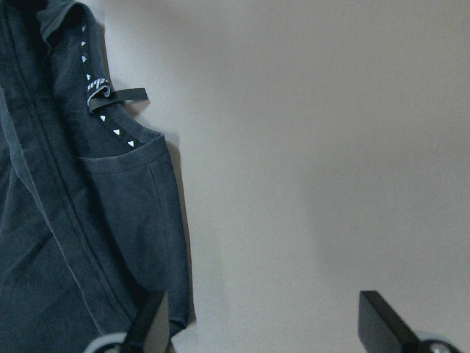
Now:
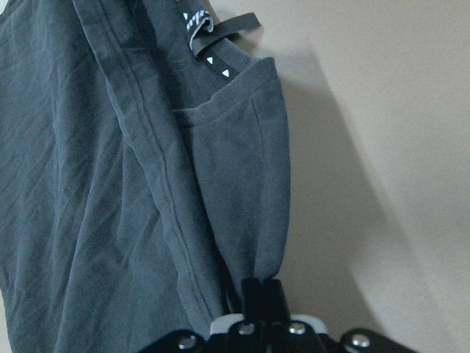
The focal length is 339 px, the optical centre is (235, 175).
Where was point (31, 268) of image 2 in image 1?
out of view
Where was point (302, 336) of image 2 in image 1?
on the gripper
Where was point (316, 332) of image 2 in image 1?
on the gripper
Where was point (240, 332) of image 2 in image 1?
on the gripper
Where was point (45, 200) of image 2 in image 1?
out of view
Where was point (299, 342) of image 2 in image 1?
on the gripper
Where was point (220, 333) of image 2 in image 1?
on the gripper
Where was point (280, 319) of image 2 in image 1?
on the gripper
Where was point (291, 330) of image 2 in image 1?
out of view
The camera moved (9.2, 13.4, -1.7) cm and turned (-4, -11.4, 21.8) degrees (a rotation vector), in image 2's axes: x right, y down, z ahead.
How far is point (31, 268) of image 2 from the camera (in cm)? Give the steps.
Match in image 1: out of view, so can't triangulate
Depth ≈ 27.1 cm
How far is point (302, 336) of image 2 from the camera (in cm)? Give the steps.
Match in image 1: it moves with the camera, so can't triangulate
Depth ≈ 10.5 cm
